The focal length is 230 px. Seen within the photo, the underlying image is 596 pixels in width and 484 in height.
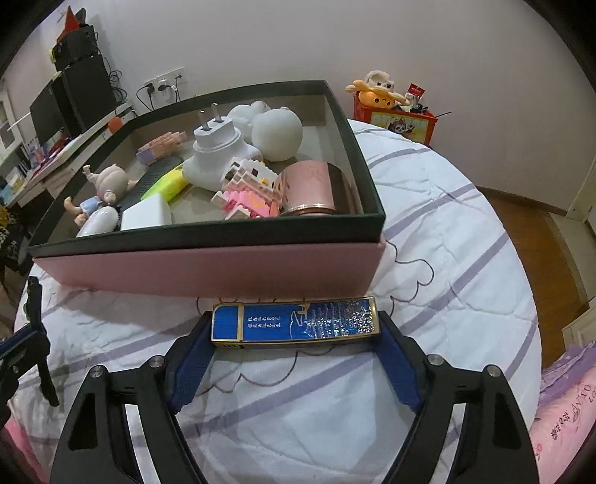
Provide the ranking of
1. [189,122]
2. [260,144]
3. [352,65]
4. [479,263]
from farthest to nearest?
1. [352,65]
2. [189,122]
3. [260,144]
4. [479,263]

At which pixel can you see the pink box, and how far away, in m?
(222,266), 0.099 m

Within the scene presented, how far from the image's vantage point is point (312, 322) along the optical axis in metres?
0.098

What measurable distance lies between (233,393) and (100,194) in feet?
0.697

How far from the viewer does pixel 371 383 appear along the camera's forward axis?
3.65 inches

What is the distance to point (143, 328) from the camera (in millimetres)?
116

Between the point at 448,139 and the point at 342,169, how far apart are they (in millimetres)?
1301

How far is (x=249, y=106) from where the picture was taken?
0.171m

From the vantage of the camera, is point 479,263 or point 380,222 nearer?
point 380,222

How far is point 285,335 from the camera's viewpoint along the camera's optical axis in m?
0.096

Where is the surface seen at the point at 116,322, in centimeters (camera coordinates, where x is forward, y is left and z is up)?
(11.8, 12.2, -4.7)

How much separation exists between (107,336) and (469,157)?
1.642m

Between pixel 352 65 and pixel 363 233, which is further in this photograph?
pixel 352 65

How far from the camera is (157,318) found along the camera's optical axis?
0.121 metres

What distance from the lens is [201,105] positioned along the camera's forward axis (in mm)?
228

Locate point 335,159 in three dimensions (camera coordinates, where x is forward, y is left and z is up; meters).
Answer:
(0.175, -0.034, 0.079)

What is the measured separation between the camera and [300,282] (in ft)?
0.356

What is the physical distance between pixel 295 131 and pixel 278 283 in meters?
0.128
